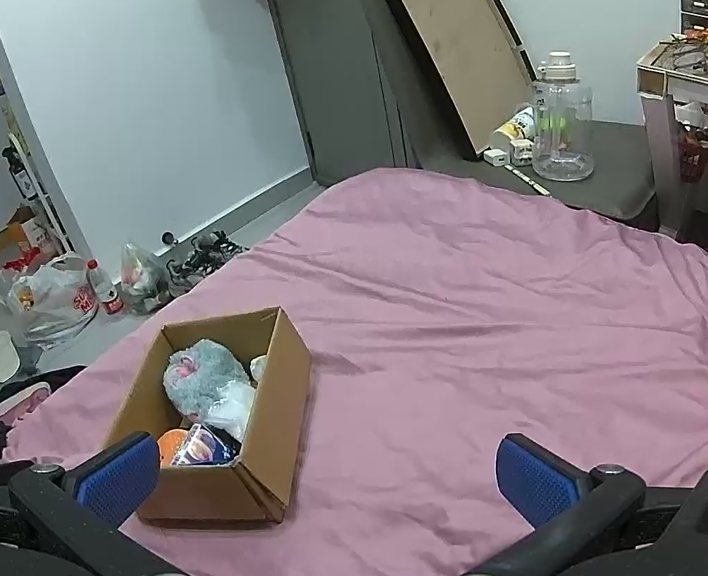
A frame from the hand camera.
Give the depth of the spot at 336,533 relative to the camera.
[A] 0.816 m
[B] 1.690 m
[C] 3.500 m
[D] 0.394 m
D
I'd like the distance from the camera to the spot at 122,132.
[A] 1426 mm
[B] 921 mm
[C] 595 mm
A
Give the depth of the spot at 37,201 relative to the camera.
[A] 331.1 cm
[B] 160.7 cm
B
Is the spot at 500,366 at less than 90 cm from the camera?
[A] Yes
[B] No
A
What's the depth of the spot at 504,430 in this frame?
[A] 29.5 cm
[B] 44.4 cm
B
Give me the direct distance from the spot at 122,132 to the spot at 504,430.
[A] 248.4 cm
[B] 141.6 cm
B
